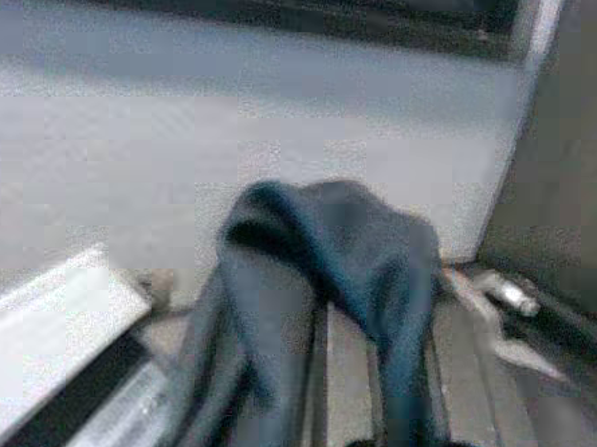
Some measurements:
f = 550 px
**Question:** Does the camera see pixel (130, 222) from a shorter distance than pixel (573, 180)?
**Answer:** No

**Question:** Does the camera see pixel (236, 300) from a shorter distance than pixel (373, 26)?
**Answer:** Yes

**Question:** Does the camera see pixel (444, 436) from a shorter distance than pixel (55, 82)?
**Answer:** Yes

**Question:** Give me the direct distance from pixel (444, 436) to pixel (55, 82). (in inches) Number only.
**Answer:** 16.9

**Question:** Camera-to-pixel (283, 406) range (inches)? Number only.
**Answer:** 2.9

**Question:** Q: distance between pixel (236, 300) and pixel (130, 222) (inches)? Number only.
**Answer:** 16.7

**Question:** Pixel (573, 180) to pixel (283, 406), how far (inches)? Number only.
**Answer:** 12.2

